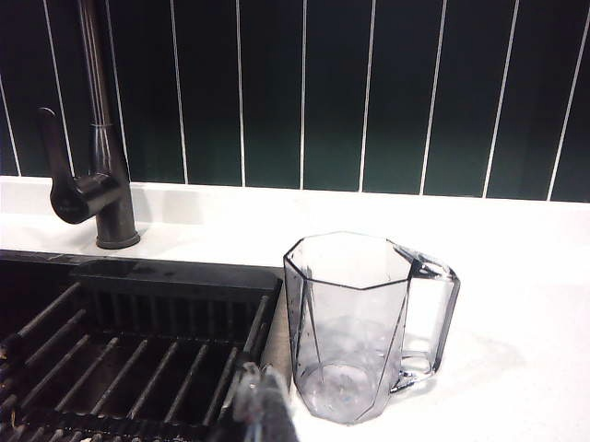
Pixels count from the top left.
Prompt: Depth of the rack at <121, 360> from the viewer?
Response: about 16.3 inches

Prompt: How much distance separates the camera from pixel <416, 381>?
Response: about 11.7 inches

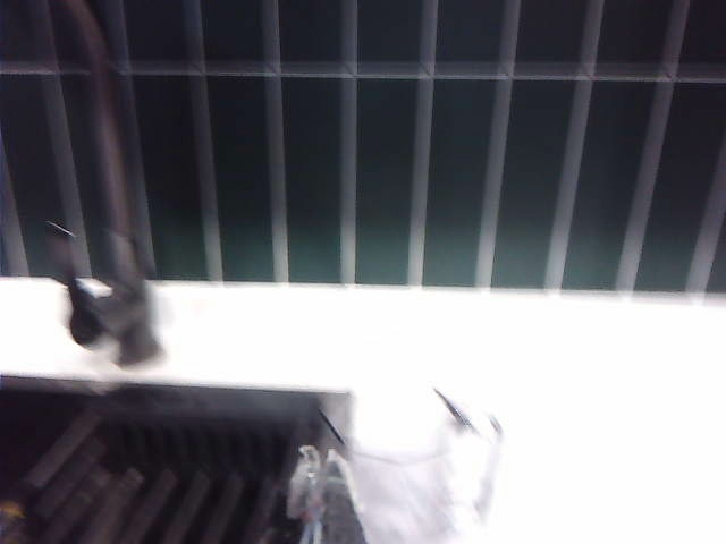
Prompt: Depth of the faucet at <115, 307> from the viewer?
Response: about 19.0 inches

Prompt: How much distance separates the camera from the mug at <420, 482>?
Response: about 15.2 inches

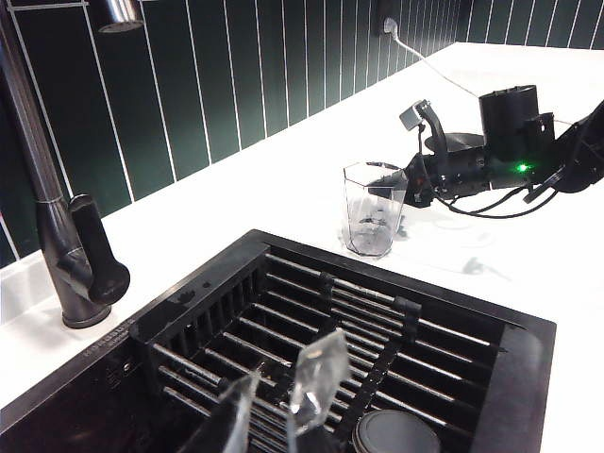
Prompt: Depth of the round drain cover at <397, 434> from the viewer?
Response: about 15.7 inches

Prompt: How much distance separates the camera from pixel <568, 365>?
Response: about 16.4 inches

